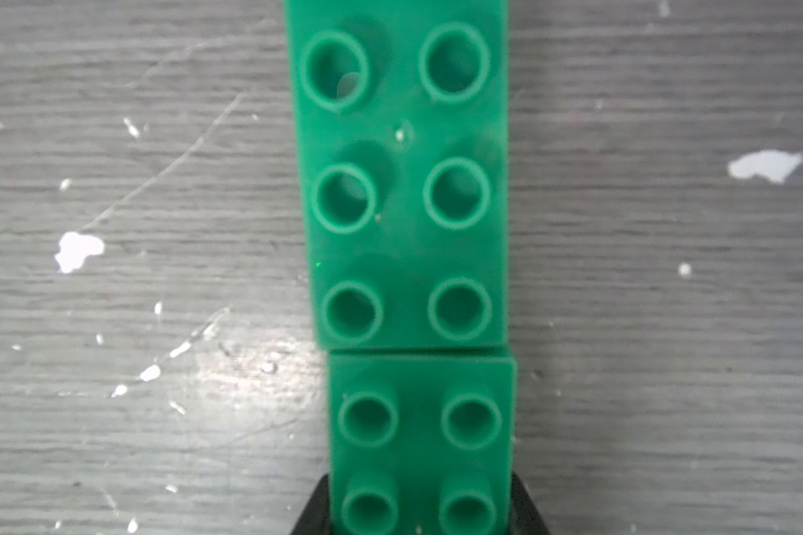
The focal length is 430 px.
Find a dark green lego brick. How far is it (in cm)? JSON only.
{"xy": [421, 411], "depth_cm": 6.8}
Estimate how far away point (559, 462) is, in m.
0.094
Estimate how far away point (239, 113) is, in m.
0.083
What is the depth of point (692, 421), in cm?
9.0
